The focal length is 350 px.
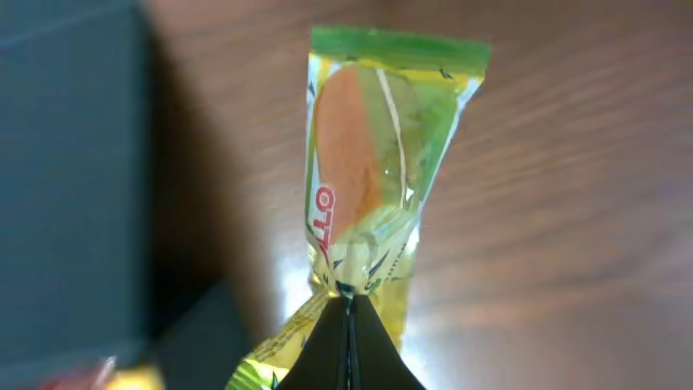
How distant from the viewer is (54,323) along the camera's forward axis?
0.485 feet

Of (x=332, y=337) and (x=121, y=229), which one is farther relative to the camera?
(x=121, y=229)

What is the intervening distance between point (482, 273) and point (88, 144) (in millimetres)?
225

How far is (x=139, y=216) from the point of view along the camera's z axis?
156 mm

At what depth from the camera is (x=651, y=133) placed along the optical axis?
0.188 metres

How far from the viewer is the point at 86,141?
175 millimetres

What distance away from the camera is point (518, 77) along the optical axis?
0.619ft

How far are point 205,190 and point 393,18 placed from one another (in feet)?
0.483

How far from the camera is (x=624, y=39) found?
0.595 feet

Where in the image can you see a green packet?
(374,163)

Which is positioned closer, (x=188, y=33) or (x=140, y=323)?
(x=140, y=323)

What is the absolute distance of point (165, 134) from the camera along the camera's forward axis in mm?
211

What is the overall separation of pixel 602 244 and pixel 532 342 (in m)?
0.072

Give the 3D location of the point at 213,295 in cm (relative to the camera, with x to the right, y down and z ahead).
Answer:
(-7.4, 5.8, 19.9)

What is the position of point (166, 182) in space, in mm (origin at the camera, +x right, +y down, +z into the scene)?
(-109, -7, 216)

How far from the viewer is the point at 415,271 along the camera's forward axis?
212 millimetres

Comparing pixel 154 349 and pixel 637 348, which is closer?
pixel 154 349

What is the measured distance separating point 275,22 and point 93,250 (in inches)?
5.77
